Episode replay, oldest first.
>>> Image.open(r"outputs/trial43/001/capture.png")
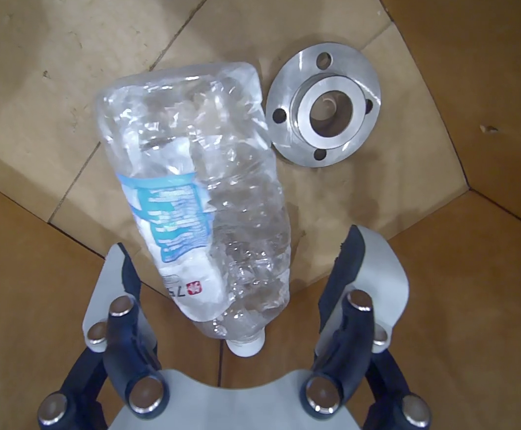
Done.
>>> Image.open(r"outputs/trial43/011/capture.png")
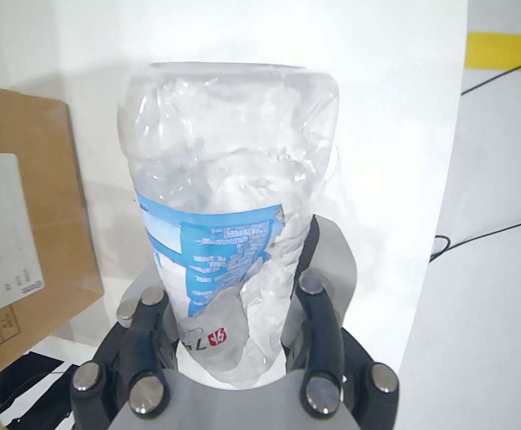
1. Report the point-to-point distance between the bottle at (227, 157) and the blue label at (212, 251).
2.6 cm
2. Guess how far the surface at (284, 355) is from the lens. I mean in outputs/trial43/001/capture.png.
16.8 cm
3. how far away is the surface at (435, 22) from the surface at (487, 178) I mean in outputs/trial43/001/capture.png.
8.8 cm
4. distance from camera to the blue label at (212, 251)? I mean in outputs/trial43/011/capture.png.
6.7 cm
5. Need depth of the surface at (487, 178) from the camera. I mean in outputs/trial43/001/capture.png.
13.0 cm
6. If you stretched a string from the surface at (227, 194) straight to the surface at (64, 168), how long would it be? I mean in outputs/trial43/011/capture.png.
26.8 cm
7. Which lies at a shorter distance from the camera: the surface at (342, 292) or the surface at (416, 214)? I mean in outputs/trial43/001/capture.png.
the surface at (342, 292)
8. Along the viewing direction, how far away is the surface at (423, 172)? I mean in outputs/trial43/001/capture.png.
14.9 cm
